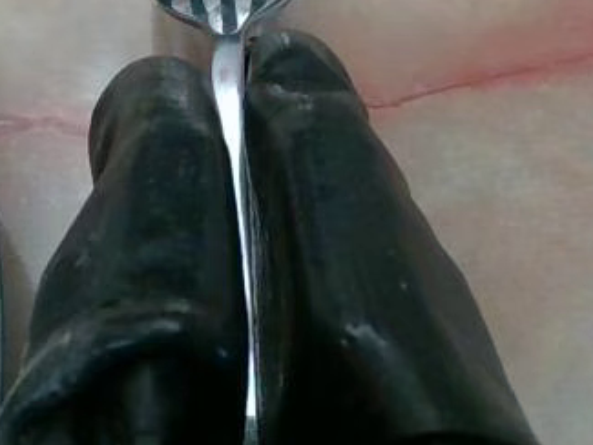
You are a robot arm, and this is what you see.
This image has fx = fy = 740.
Q1. Say the depth of the point at (557, 144).
A: 121 mm
B: 85 mm
A1. A

Q2. Quick one: the point at (455, 79) or the point at (20, 192), which is farther out from the camera?
A: the point at (20, 192)
B: the point at (455, 79)
A2. B

Q3. Need the closer of the point at (41, 331) and the point at (559, 135) to the camera.
A: the point at (559, 135)
B: the point at (41, 331)
A3. B

Q4. In this picture, how far from the camera is the point at (500, 234)?
A: 39 mm
B: 66 mm
C: 111 mm
D: 23 mm
A4. C

Q5. Tell me the distance between the camera and the point at (429, 73).
A: 25 mm
B: 124 mm
C: 43 mm
D: 73 mm
A5. B

Q6. how far between the point at (20, 192) and the point at (41, 331)
A: 19 mm
B: 85 mm
C: 9 mm
D: 40 mm
A6. D

Q7. I'm wondering how far the point at (500, 234) is from the point at (559, 135).
A: 23 mm
B: 48 mm
A7. A

